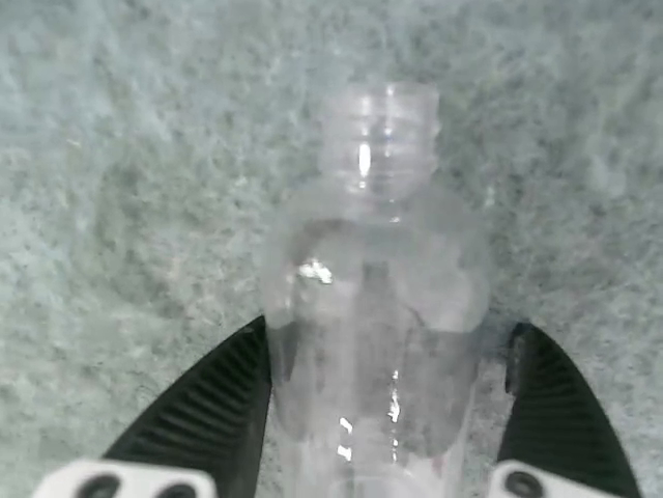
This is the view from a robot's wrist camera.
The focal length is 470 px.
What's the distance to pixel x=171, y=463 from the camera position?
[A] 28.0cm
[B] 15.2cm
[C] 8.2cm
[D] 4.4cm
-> C
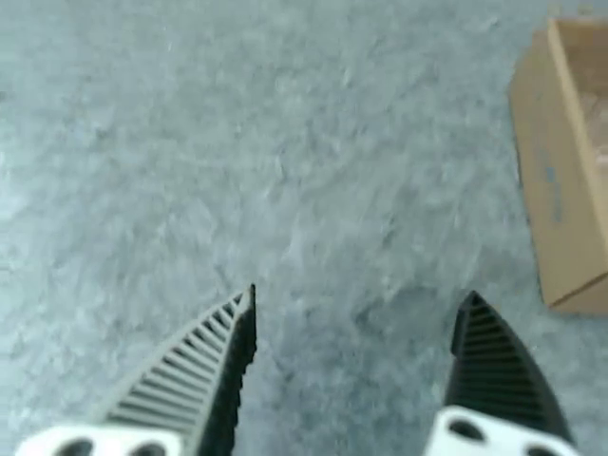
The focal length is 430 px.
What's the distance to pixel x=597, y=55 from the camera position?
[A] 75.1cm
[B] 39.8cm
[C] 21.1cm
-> C
